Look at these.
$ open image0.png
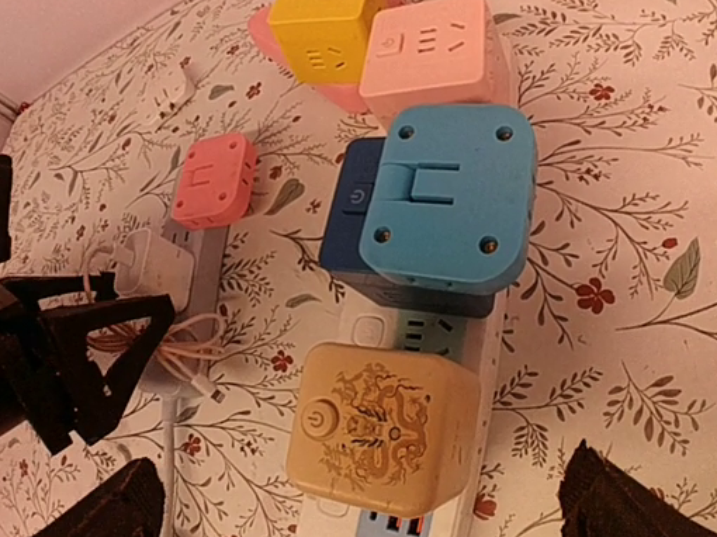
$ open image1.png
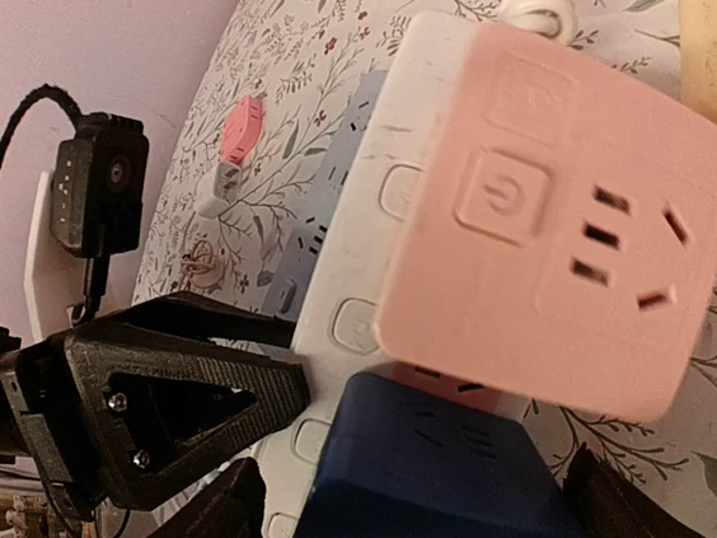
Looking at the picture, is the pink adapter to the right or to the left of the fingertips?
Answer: right
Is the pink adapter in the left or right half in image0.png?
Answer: left
